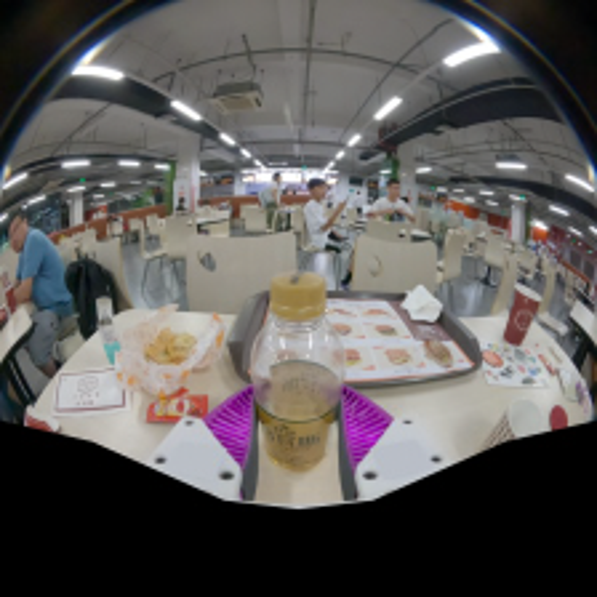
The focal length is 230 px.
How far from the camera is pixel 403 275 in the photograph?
0.693 meters

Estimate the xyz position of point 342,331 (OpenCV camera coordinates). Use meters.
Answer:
(0.075, 0.061, 0.402)

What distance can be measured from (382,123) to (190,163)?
513.7cm

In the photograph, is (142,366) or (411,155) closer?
(142,366)

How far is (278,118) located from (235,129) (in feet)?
4.004

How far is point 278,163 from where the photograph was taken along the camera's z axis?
22.236ft

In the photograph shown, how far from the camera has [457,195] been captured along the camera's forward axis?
5.807 meters

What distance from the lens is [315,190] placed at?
218.5 cm

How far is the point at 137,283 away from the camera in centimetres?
259.7

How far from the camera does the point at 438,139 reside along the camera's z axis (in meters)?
4.109

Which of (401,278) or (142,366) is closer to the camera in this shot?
(142,366)

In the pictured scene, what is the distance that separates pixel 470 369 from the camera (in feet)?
0.908

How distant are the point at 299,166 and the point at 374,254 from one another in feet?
24.436

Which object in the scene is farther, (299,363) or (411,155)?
(411,155)

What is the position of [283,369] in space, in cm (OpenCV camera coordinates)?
(-0.7, 3.2, 10.1)

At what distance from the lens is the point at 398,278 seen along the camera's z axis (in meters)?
0.690

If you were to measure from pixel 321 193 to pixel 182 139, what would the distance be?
535.1 cm

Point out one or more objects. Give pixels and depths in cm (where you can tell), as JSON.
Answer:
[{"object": "red cup", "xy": [521, 315]}, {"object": "table", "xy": [454, 427], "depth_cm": 20.1}, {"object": "dark tray", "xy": [241, 342], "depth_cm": 33.5}, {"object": "clear jar", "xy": [297, 374]}]
